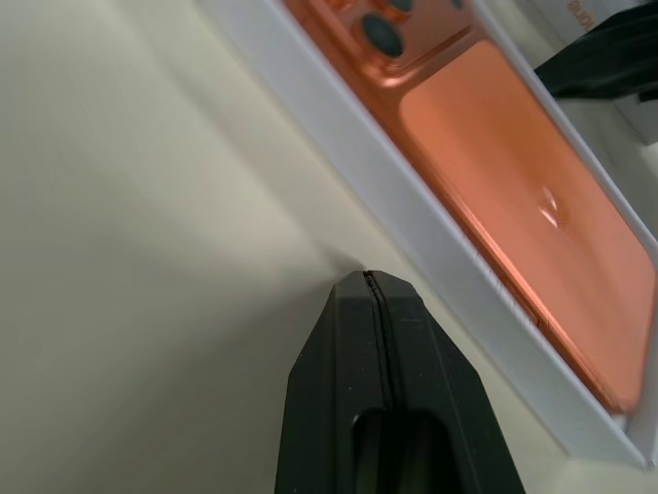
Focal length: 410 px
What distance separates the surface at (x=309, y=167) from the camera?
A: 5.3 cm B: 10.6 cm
B: 10.6 cm
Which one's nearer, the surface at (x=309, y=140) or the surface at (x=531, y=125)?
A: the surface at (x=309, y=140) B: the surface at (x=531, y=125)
A: the surface at (x=309, y=140)
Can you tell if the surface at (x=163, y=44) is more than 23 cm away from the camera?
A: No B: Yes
A: No
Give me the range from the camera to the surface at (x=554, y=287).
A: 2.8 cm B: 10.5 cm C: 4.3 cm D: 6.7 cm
B: 10.5 cm
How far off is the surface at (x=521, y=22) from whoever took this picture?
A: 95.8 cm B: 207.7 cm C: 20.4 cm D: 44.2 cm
C: 20.4 cm
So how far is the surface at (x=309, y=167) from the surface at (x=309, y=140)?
0.8 cm
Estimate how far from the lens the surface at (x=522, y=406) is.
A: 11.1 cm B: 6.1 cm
A: 11.1 cm
